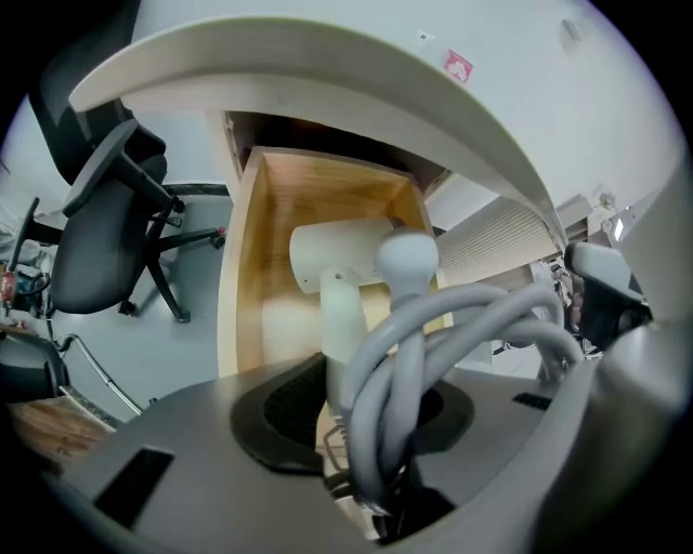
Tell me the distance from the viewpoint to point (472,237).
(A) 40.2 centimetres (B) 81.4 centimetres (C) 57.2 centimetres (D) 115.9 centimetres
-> (C) 57.2 centimetres
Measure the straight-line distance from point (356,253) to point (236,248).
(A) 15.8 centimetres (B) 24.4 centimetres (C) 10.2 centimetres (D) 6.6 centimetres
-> (C) 10.2 centimetres
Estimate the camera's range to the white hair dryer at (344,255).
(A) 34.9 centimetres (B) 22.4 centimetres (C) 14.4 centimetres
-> (C) 14.4 centimetres
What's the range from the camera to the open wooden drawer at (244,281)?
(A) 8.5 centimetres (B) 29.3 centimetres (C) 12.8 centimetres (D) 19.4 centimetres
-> (C) 12.8 centimetres
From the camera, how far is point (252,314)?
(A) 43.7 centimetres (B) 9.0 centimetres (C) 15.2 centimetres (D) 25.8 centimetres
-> (C) 15.2 centimetres
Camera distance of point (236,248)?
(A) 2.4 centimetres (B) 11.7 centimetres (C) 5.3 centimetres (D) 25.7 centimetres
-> (B) 11.7 centimetres
